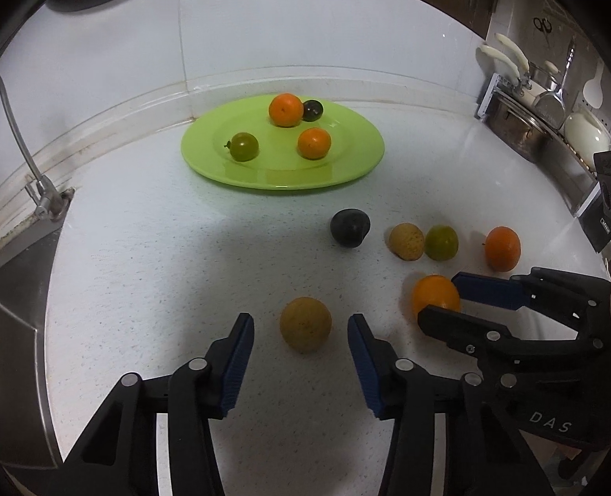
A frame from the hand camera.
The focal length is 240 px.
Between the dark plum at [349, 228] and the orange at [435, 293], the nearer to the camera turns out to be the orange.
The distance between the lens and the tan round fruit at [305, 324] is 0.113 meters.
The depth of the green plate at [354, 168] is 0.200 meters.
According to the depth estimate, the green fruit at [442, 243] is 0.158 meters from the camera.
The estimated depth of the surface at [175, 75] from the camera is 0.227 meters.
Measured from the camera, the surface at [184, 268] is 0.149 meters away.
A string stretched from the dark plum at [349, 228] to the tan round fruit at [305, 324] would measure 0.072 meters.
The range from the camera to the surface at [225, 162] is 0.199 meters.
